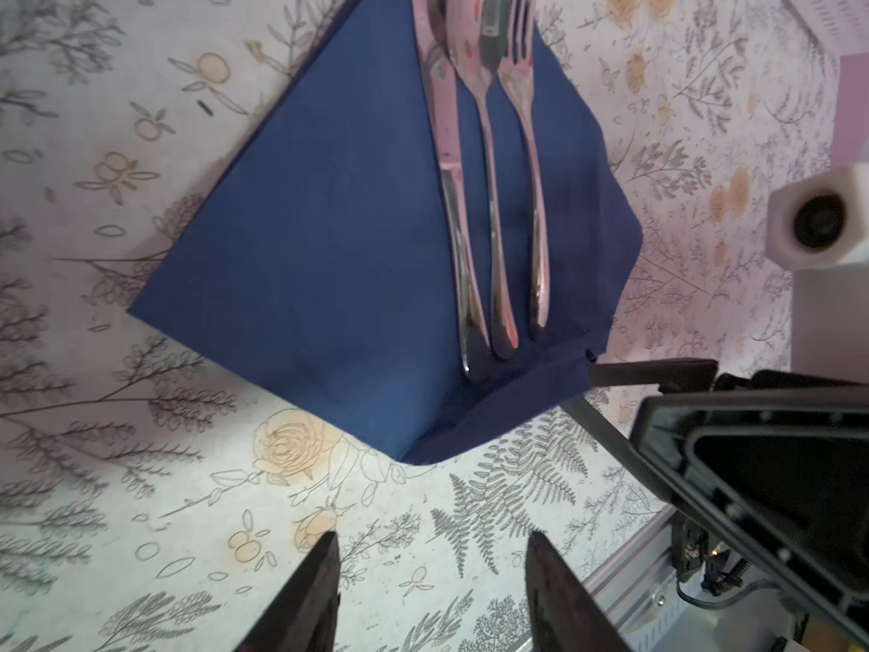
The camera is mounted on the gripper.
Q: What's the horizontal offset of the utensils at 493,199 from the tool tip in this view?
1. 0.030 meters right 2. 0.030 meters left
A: 1
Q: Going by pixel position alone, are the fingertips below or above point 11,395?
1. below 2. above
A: 1
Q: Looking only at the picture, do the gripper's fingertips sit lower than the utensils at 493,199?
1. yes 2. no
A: 1
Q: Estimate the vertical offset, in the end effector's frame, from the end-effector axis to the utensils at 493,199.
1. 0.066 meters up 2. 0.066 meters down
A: 1
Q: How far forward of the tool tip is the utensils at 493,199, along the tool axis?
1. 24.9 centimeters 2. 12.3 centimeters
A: 2
